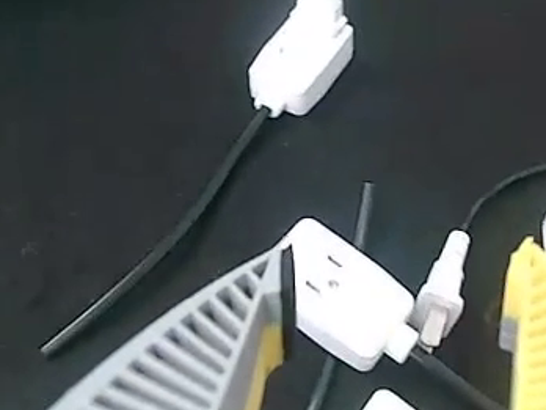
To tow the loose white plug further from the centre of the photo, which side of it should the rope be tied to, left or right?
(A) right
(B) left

A

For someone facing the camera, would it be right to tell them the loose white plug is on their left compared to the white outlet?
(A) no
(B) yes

B

